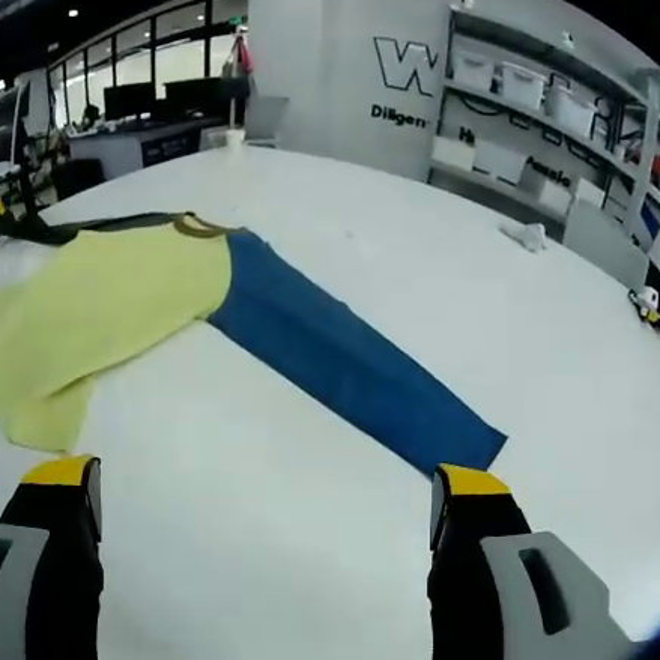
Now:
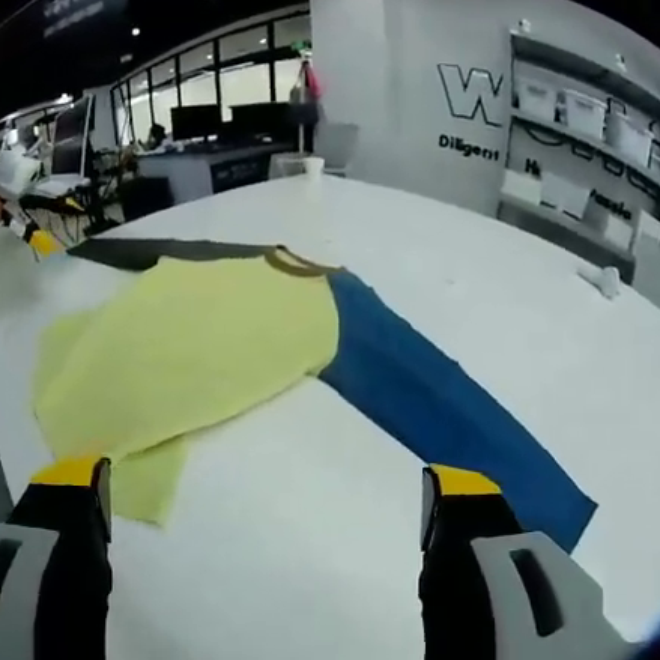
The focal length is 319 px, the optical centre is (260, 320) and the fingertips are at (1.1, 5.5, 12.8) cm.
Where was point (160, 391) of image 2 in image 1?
[72, 343]
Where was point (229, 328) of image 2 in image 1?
[134, 286]
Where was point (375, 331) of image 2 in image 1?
[265, 280]
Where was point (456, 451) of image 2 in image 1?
[336, 380]
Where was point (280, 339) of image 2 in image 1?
[176, 291]
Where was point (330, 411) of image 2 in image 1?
[214, 349]
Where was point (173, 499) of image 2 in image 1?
[79, 429]
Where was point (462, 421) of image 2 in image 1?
[345, 354]
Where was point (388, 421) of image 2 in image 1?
[268, 355]
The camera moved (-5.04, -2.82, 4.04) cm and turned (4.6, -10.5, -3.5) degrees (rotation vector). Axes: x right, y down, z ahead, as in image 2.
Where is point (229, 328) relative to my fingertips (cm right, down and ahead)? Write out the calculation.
Match in image 1: (134, 286)
Lens distortion: too large to triangulate
Depth ≈ 36.1 cm
Right of the camera = (x − centre x) × depth ÷ focal length = (229 − 260) × 36.1 ÷ 319 = -3.5 cm
Down from the camera = (y − centre y) × depth ÷ focal length = (328 − 320) × 36.1 ÷ 319 = 0.9 cm
From the fingertips = (right, down, depth) − fingertips = (-3.5, 0.9, 36.1) − (1.1, 5.5, 12.8) = (-4.6, -4.6, 23.3) cm
If I closed now, would that point be between the fingertips? no
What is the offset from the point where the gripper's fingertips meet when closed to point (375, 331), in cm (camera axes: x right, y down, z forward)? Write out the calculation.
Match in image 1: (265, 280)
Lens distortion: too large to triangulate
Depth ≈ 34.6 cm
Right of the camera ≈ 13.1 cm
Down from the camera ≈ 1.3 cm
From the fingertips = (right, down, depth) − fingertips = (13.1, 1.3, 34.6) − (1.1, 5.5, 12.8) = (12.0, -4.2, 21.8) cm
If I closed now, would that point be between the fingertips? no
